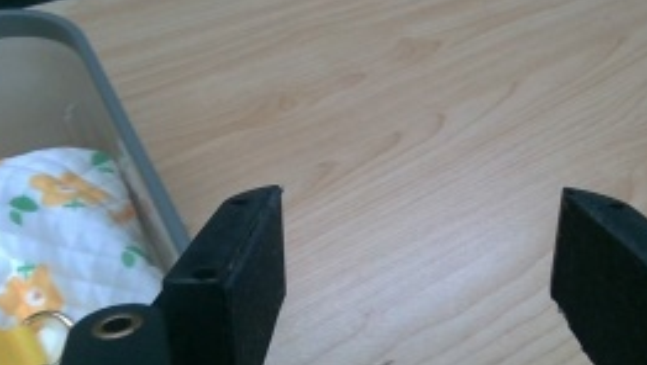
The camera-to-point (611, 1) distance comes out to 42.2 cm.
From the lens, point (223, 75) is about 35.9 cm away.
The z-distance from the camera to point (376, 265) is 26.7 cm.
